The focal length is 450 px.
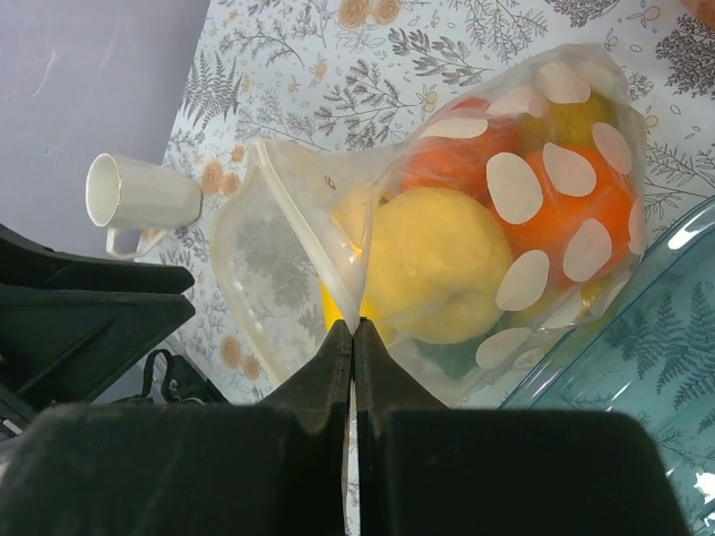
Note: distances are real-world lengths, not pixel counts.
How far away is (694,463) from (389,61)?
391 mm

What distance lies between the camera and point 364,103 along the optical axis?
1.409 feet

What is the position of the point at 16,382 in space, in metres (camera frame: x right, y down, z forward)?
(-0.151, 0.051, 0.194)

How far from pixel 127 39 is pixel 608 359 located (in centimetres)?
63.8

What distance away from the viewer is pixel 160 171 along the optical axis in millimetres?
534

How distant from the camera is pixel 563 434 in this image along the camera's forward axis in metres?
0.033

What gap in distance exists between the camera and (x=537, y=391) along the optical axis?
1.096 ft

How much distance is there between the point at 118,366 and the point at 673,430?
0.336 m

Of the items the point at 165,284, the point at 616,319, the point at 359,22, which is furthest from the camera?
the point at 359,22

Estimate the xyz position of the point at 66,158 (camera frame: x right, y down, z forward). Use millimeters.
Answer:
(-384, -144, 582)

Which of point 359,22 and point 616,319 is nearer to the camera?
point 616,319

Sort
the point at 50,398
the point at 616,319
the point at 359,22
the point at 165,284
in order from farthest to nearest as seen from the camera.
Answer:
the point at 359,22 > the point at 616,319 > the point at 165,284 > the point at 50,398

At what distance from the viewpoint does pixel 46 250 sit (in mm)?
253

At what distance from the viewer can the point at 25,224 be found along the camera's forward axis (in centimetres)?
58.7

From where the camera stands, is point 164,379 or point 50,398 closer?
point 50,398

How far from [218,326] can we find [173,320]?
34.6 centimetres

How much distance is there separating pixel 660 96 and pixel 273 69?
0.380 m

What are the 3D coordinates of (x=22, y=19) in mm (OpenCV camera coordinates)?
(-365, -270, 483)

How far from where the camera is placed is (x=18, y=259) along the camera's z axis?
0.787 feet

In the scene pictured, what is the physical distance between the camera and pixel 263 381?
0.509 meters

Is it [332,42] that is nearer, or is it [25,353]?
[25,353]

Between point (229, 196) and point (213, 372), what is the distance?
0.223 meters

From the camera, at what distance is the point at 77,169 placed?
59.8cm
